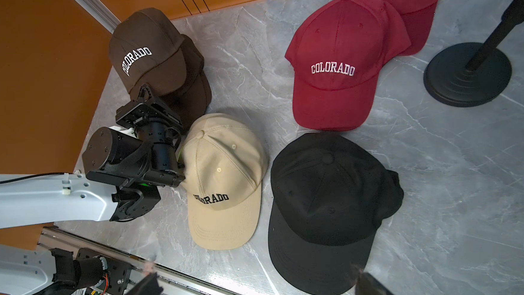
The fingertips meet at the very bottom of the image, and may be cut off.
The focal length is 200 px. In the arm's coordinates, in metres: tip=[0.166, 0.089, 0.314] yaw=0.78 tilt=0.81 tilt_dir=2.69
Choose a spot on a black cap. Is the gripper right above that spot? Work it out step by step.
Black cap: pixel (327, 206)
Going straight down, the gripper lands at: (311, 249)
Offset right in the image ~ 0.032 m
Offset up in the image ~ 0.058 m
Image right, in the arm's axes = (cos(yaw), sin(yaw)) = (cos(0.78), sin(0.78)) = (0.711, 0.703)
Image up, in the arm's axes = (-sin(yaw), cos(yaw)) = (-0.703, 0.711)
Move = offset right * image right + offset up * image up = 0.032 * (0.711, 0.703) + 0.058 * (-0.703, 0.711) = (-0.018, 0.064) m
Target = tip + move = (0.166, 0.089) + (-0.018, 0.064) = (0.148, 0.153) m
Distance to move = sqrt((-0.018)**2 + 0.064**2) = 0.066 m
Lined up (within 0.02 m)? 0.066 >= 0.02, so no
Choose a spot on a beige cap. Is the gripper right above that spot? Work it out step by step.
Beige cap: pixel (225, 169)
Going straight down, the gripper lands at: (311, 249)
Offset right in the image ~ -0.139 m
Offset up in the image ~ 0.129 m
Image right, in the arm's axes = (cos(yaw), sin(yaw)) = (cos(0.78), sin(0.78)) = (0.711, 0.703)
Image up, in the arm's axes = (-sin(yaw), cos(yaw)) = (-0.703, 0.711)
Move = offset right * image right + offset up * image up = -0.139 * (0.711, 0.703) + 0.129 * (-0.703, 0.711) = (-0.190, -0.006) m
Target = tip + move = (0.166, 0.089) + (-0.190, -0.006) = (-0.024, 0.083) m
Distance to move = sqrt((-0.190)**2 + (-0.006)**2) = 0.190 m
Lined up (within 0.02 m)? 0.190 >= 0.02, so no
